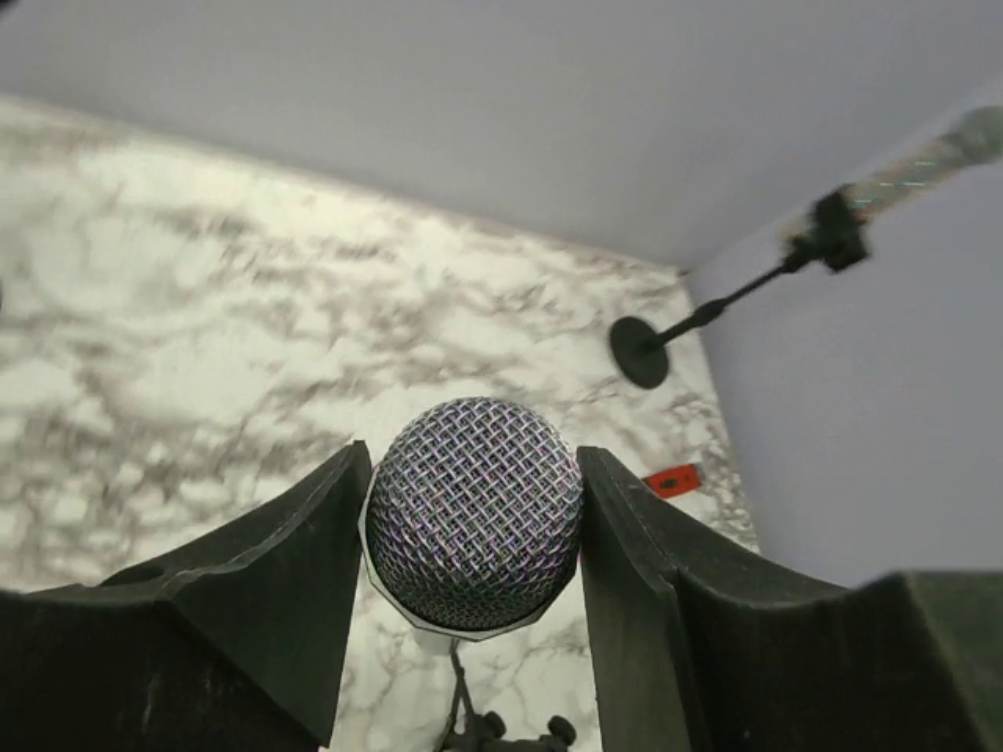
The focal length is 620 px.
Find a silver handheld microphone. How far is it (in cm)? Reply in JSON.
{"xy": [472, 513], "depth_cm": 9.9}
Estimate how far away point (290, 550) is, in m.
0.09
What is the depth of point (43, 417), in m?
0.45
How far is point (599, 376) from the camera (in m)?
0.81
